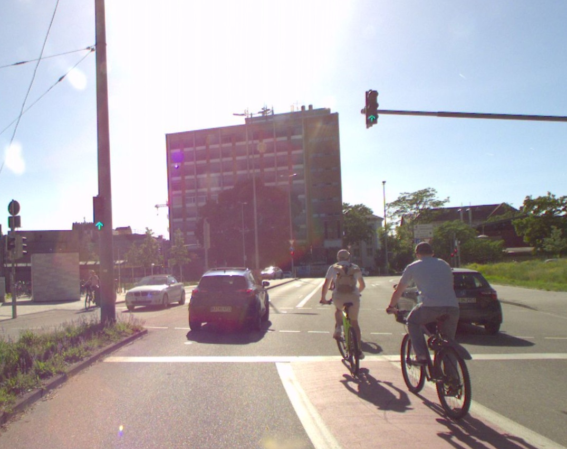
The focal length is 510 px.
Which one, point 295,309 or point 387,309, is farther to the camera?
point 295,309

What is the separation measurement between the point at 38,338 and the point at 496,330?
10004 mm

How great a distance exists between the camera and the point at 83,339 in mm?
8114

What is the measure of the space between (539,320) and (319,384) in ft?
35.4

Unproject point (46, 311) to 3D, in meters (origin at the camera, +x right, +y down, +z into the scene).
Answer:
(-10.23, 3.64, 20.06)

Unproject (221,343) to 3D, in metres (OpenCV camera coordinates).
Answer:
(-1.39, 2.43, 10.53)

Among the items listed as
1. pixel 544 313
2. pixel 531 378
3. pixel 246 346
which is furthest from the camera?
pixel 544 313

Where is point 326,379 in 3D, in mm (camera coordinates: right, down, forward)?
(484, 2047, 7115)

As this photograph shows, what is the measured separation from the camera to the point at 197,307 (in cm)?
1210

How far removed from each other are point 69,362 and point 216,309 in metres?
5.17

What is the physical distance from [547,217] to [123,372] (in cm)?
9167

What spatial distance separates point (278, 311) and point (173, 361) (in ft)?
33.1

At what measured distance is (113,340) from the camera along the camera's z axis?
9.74 meters

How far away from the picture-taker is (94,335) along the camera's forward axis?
31.6 ft

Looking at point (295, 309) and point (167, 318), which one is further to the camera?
point (295, 309)

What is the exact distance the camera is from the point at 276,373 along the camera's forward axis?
24.9ft

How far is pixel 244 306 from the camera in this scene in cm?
1214

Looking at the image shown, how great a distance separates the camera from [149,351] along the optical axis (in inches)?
363

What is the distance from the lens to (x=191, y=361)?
836 cm

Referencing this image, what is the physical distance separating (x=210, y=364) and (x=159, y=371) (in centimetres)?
99

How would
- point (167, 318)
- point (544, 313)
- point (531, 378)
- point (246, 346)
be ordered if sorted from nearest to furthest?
point (531, 378) → point (246, 346) → point (167, 318) → point (544, 313)

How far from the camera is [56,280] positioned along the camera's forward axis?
89.8 feet

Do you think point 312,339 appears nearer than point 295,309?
Yes
